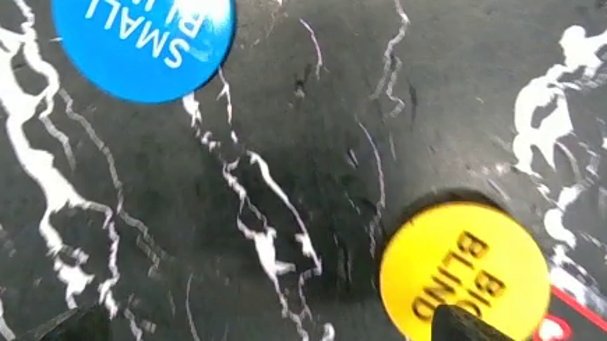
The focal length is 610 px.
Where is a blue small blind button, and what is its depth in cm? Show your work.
Location: (143, 6)
Opposite edges: (52, 6), (233, 6)
Size in the image = 233 - 52 = 181 px
Real size ≈ 5.0 cm
Depth = focal length · real size / size in the image = 610 · 5.0 / 181 = 16.9 cm
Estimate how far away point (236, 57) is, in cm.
17.5
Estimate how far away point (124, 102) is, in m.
0.180
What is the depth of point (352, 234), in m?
0.192
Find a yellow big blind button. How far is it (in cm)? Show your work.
Location: (463, 260)
Opposite edges: (380, 282), (546, 266)
Size in the image = √((546 - 380)² + (282 - 266)²) = 167 px
Real size ≈ 4.9 cm
Depth = focal length · real size / size in the image = 610 · 4.9 / 167 = 17.9 cm
